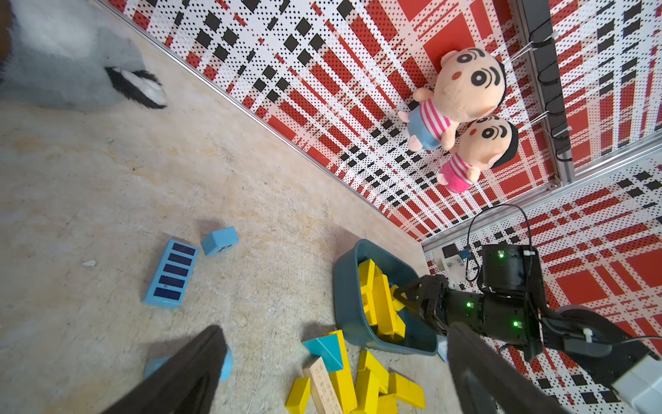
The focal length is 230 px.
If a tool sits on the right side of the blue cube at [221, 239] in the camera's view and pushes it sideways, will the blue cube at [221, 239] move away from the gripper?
yes
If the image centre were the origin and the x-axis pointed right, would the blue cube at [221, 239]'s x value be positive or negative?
negative
